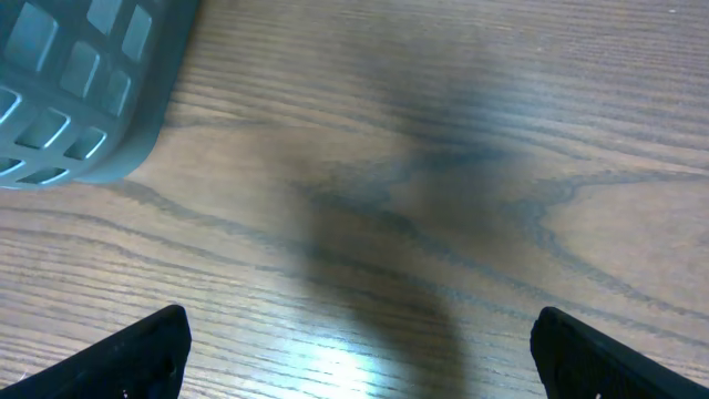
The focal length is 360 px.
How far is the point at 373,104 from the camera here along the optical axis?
0.694 feet

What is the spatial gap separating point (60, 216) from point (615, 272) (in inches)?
12.49

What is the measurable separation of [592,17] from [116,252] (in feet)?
1.022

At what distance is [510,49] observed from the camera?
210 millimetres

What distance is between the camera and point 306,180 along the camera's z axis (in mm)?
207

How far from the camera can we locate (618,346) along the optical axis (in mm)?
71

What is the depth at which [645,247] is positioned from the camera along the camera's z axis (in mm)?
184

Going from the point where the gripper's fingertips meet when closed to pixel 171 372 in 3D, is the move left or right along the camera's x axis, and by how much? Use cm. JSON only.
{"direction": "left", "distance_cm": 4.7}

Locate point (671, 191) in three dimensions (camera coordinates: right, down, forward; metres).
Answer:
(0.166, -0.005, 0.188)

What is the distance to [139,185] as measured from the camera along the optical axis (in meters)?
0.216

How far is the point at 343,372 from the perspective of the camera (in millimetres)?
187

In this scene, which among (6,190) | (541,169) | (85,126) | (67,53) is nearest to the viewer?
(67,53)

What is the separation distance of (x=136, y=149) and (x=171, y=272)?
2.96 inches

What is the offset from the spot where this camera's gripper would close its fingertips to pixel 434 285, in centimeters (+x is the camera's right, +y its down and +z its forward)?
(4.2, 1.1, 9.5)

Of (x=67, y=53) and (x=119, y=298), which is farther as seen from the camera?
(x=119, y=298)

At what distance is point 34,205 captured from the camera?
22.0 cm

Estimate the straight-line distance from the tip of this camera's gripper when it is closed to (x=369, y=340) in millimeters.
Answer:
102

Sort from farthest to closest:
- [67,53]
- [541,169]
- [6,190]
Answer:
[6,190] > [541,169] > [67,53]

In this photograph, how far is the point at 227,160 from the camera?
0.701ft

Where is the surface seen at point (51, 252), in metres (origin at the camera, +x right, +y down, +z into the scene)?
(-0.183, 0.031, 0.213)

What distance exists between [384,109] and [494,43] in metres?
0.076

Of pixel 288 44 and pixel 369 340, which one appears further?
pixel 288 44

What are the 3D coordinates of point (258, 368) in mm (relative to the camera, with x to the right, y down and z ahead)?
(-53, 90, 191)

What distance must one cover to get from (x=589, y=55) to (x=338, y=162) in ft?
0.516

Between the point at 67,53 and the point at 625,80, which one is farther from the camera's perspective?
the point at 625,80

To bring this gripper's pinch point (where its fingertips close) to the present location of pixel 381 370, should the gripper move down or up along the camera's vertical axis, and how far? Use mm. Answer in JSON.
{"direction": "down", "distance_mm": 54}

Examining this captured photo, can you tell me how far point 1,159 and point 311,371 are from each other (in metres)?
0.173
